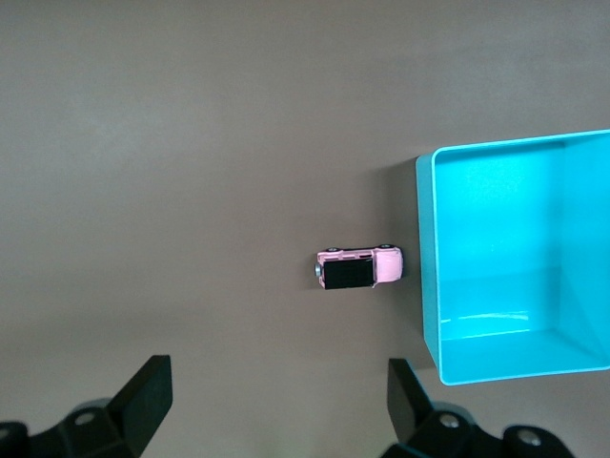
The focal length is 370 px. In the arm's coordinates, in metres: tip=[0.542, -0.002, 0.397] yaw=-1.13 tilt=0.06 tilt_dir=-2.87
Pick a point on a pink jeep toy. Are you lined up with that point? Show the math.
Pink jeep toy: pixel (341, 267)
Going straight down, the gripper lands at: (300, 224)
Gap right in the picture: about 0.059 m
Gap up in the picture: about -0.058 m
Picture right, in the arm's axes = (cos(yaw), sin(yaw)) = (cos(-1.13), sin(-1.13)) = (0.427, -0.904)
Picture up, in the arm's axes = (-sin(yaw), cos(yaw)) = (0.904, 0.427)
Move = gap right * picture right + gap up * picture up = 0.059 * (0.427, -0.904) + (-0.058) * (0.904, 0.427) = (-0.027, -0.078) m
New position = tip + move = (0.542, -0.002) + (-0.027, -0.078) = (0.515, -0.080) m
Distance to move = sqrt((-0.027)^2 + (-0.078)^2) = 0.083 m
Lined up (within 0.02 m)? 0.083 >= 0.02, so no
